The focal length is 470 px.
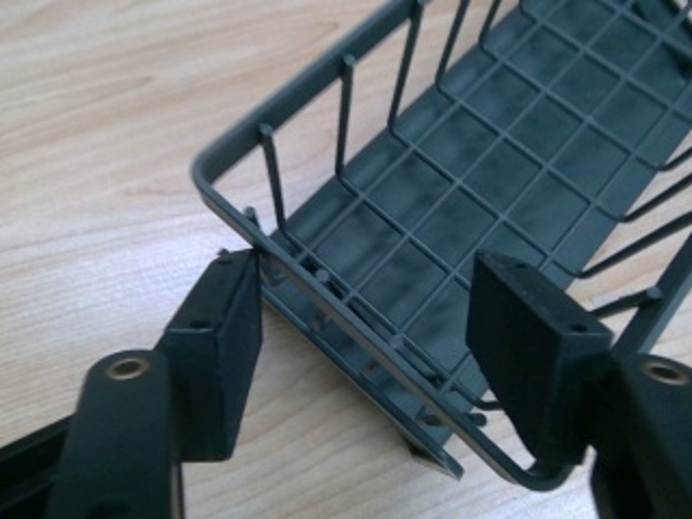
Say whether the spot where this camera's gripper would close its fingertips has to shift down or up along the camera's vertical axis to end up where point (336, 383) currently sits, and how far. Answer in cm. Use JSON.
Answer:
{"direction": "down", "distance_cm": 4.1}

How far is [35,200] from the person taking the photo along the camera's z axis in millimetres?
197

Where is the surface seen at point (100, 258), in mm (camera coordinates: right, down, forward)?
(-102, 0, 190)

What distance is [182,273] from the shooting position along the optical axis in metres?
0.191

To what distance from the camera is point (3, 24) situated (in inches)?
8.91

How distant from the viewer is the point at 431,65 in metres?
0.237

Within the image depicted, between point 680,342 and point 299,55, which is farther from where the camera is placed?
point 299,55

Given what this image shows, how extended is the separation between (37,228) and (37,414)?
0.077 meters

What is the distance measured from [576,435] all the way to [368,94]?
0.188 m

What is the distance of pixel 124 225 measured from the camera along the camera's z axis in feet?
0.643

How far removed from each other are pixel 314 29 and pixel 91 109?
0.383 ft

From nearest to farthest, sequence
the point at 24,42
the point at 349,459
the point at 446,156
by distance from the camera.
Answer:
the point at 349,459 < the point at 446,156 < the point at 24,42

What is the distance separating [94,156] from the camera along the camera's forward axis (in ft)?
0.677

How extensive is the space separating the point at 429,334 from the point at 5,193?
19.0cm

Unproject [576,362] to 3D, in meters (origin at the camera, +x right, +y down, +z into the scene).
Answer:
(0.035, 0.016, 0.074)

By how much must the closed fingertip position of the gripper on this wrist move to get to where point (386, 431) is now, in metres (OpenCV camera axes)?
(0.011, 0.057, 0.064)

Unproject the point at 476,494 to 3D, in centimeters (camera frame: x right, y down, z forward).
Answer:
(4.8, 8.6, 17.4)

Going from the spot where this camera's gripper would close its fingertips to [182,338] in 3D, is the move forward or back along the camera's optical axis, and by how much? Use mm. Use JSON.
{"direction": "back", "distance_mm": 42}

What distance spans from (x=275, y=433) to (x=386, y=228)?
0.294 feet

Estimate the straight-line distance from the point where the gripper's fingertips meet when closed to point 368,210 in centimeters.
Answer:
8.3

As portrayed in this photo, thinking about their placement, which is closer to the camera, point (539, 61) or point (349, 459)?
point (349, 459)

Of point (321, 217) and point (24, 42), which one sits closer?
point (321, 217)

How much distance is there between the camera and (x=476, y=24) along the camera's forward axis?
0.248 meters

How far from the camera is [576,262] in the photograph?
192 millimetres

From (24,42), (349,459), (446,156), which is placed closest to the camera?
(349,459)

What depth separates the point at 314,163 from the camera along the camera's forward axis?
0.700 ft
